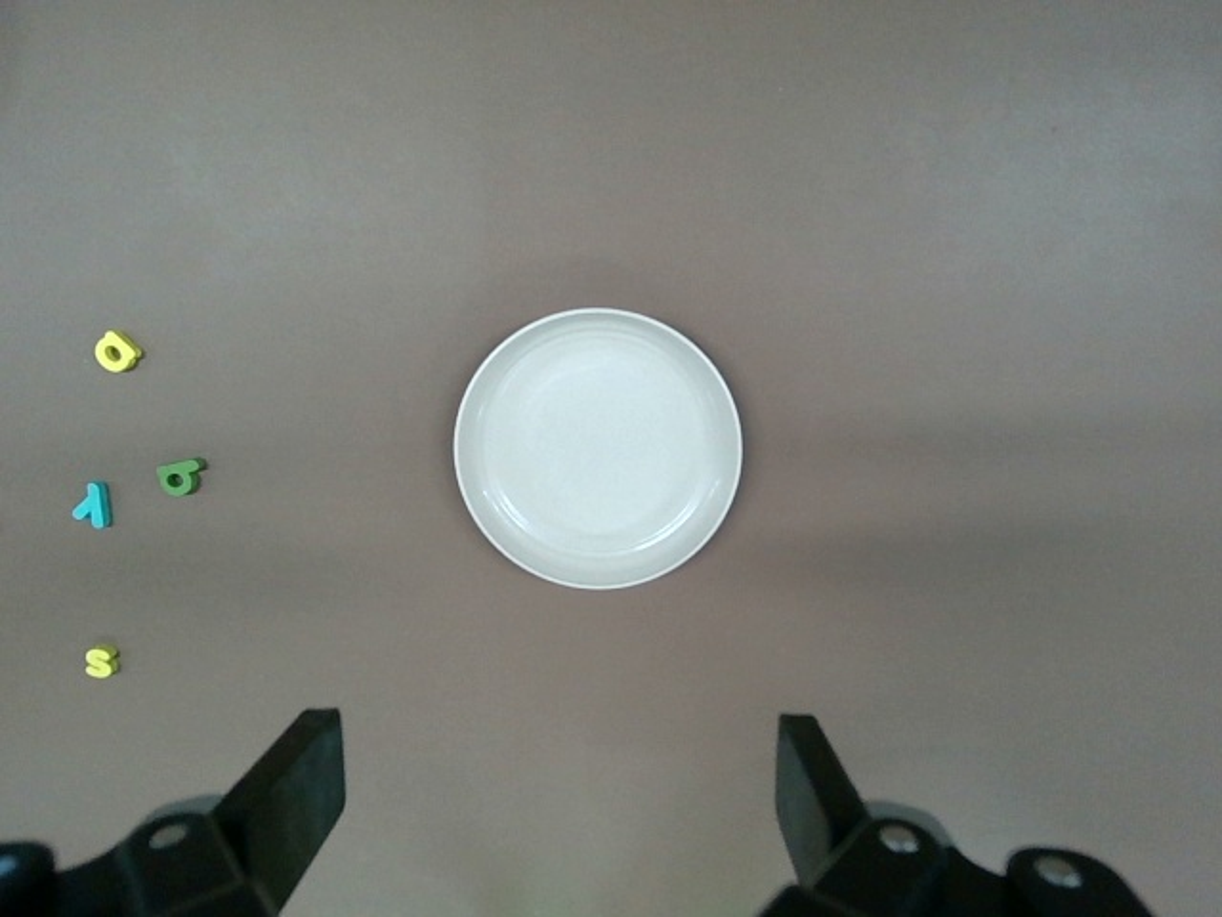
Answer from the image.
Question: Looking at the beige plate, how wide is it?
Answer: 7.9 inches

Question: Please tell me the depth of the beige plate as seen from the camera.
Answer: 20.8 inches

